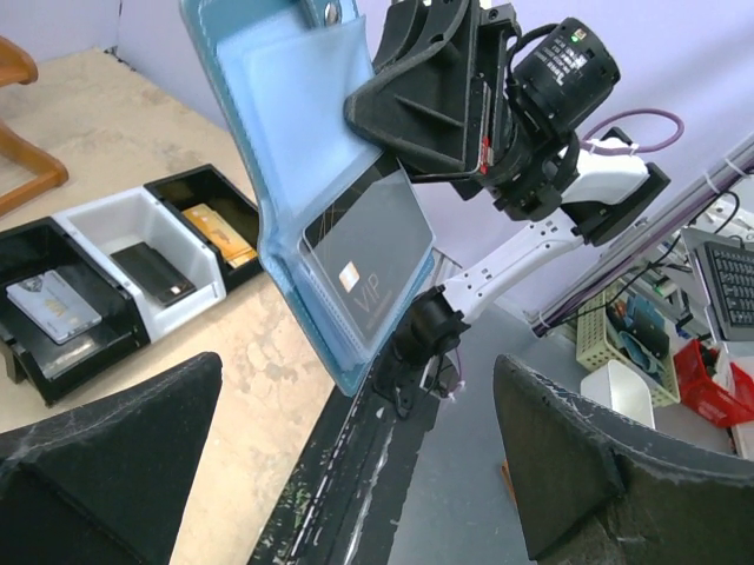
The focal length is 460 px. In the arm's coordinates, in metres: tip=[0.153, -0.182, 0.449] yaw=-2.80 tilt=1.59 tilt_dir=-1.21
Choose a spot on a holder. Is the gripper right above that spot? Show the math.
Holder: at (289, 131)
Spot straight below the gripper: below the picture
Offset right in the picture ≈ -0.044 m
Offset up in the picture ≈ 0.056 m
Picture right, in the arm's axes = (cos(yaw), sin(yaw)) = (cos(-2.80), sin(-2.80)) = (-0.942, -0.335)
Picture up, in the arm's axes = (-sin(yaw), cos(yaw)) = (0.335, -0.942)
Move = offset right × picture right + offset up × picture up = -0.044 × (-0.942, -0.335) + 0.056 × (0.335, -0.942) = (0.060, -0.038) m
Goal = tip + move = (0.153, -0.182) + (0.060, -0.038) = (0.213, -0.220) m
Distance to move = √(0.060² + (-0.038)²) = 0.071 m
Lined up (within 0.02 m)? 0.071 ≥ 0.02, so no
